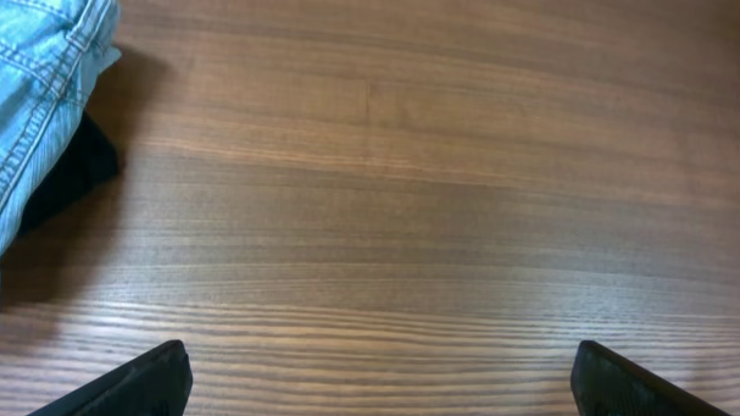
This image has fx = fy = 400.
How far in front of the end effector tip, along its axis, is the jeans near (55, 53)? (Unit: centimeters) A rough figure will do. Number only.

21

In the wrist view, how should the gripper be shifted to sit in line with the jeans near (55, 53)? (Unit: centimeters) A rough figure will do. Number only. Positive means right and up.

-22, 6

